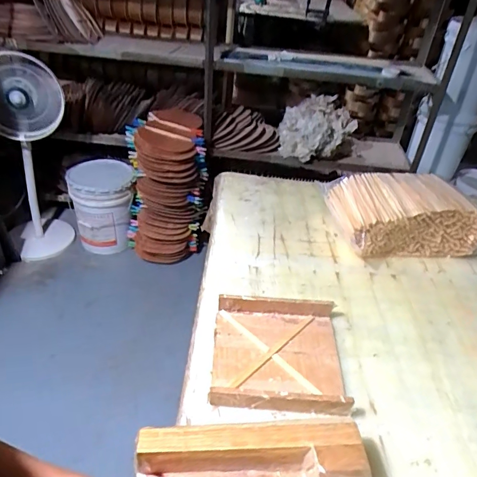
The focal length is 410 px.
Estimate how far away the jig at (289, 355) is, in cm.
65.4
